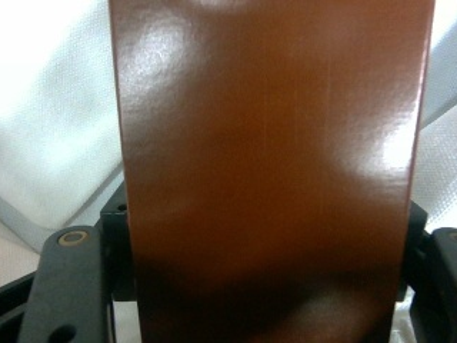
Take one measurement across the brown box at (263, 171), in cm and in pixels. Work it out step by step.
Physical span ~ 6.0 cm
Endpoints: (124, 171), (412, 171)
Apparent span = 412 - 124 = 288 px
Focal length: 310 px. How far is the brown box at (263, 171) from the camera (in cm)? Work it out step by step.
Distance = focal length * physical span / apparent span = 310 * 6.0 / 288 = 6.5 cm
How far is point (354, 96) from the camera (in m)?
0.061
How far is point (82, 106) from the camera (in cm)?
11.6
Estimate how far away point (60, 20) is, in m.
0.106
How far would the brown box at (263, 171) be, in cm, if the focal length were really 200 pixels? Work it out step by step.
Distance = focal length * physical span / apparent span = 200 * 6.0 / 288 = 4.2 cm
